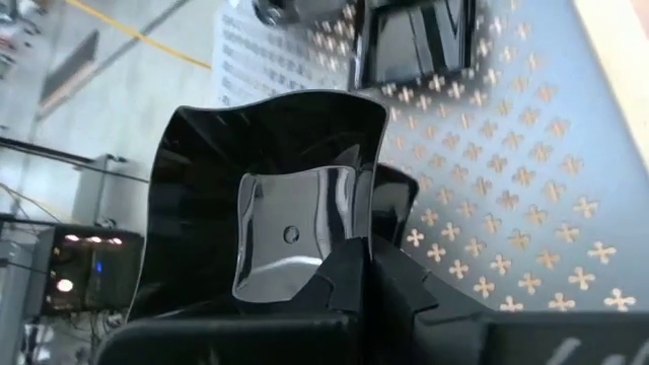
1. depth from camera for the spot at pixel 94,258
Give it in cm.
188
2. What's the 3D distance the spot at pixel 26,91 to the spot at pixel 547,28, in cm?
585
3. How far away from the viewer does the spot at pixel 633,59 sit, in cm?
12
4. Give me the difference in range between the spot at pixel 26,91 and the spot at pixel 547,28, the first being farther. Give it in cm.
410
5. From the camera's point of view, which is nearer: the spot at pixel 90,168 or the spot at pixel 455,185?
spot at pixel 455,185
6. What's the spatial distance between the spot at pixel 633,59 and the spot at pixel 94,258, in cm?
233
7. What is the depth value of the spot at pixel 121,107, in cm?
266
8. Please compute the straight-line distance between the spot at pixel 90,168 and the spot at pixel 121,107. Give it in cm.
59
